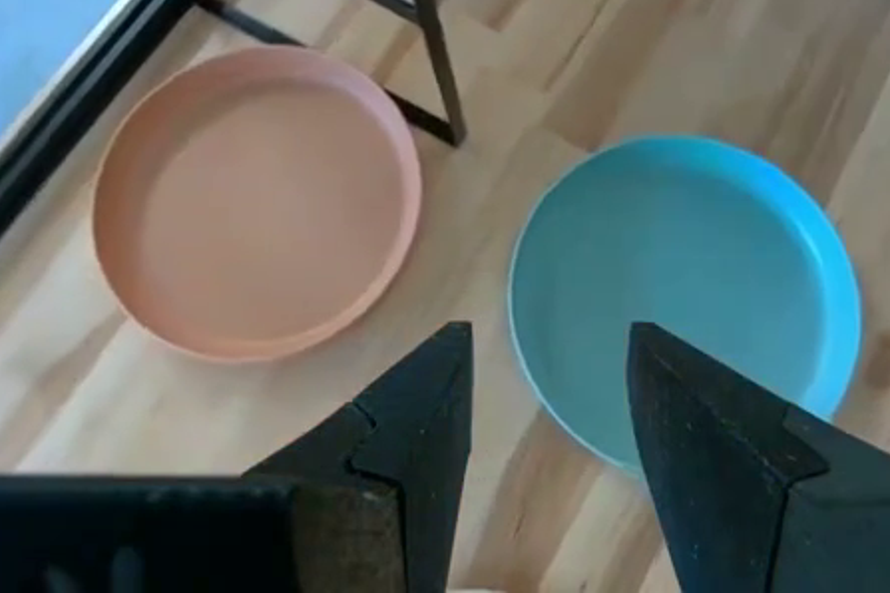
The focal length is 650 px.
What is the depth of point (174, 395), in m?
0.351
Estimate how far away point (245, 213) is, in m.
0.378
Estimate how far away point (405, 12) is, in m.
0.252
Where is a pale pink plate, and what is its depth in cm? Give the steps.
Pixel: (259, 192)
Opposite edges: (103, 266), (412, 142)
Size in the image = sqrt((412 - 103)^2 + (266 - 142)^2) = 333 px
Real size: about 18.4 cm
Distance from the camera = focal length * real size / size in the image = 650 * 18.4 / 333 = 35.9 cm
